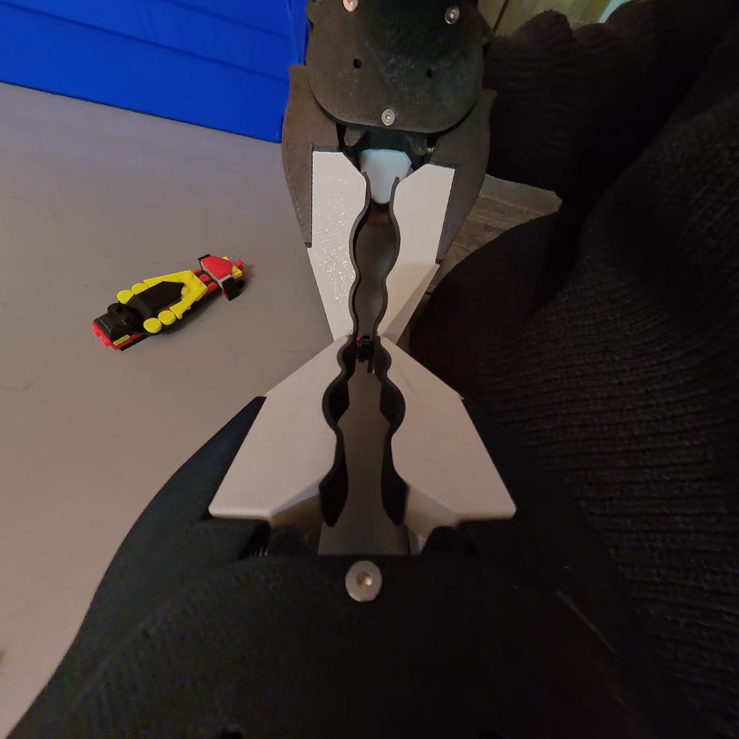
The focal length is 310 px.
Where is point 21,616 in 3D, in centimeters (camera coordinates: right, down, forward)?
(-13.2, 9.4, 11.8)

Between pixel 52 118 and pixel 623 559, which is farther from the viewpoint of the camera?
pixel 52 118

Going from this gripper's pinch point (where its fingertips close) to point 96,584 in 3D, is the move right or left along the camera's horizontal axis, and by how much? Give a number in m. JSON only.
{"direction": "left", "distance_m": 0.112}

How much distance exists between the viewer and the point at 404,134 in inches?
5.33

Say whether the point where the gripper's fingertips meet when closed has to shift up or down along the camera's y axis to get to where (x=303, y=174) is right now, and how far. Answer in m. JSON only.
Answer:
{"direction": "up", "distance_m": 0.073}

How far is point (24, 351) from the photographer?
0.523 feet

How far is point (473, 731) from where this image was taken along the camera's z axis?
1.45 inches

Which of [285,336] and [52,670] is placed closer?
[52,670]

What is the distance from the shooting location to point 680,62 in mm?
187

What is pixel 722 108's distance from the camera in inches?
4.85

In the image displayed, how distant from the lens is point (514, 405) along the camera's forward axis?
16.0 centimetres

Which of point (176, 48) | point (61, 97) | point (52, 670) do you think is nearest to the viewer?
point (52, 670)

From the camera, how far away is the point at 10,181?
0.665 feet

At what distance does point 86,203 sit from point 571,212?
0.341m

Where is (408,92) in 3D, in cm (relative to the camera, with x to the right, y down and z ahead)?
(1.6, -11.4, 12.8)

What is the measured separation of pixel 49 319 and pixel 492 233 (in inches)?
57.03

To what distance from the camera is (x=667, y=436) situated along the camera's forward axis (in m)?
0.115

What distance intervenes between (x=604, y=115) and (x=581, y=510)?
253 millimetres

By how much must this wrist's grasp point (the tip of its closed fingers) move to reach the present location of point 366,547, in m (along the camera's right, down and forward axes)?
(-0.001, 0.104, 0.004)

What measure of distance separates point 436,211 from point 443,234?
11 millimetres

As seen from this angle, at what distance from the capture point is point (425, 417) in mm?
88

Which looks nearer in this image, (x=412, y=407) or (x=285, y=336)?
(x=412, y=407)

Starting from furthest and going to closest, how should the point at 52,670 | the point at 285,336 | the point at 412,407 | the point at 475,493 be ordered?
the point at 285,336
the point at 52,670
the point at 412,407
the point at 475,493

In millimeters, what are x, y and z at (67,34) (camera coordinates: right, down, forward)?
(-210, -233, 215)

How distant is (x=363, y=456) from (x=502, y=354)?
0.099 m

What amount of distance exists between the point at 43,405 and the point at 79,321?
0.050 metres

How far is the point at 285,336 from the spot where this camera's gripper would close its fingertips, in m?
0.073
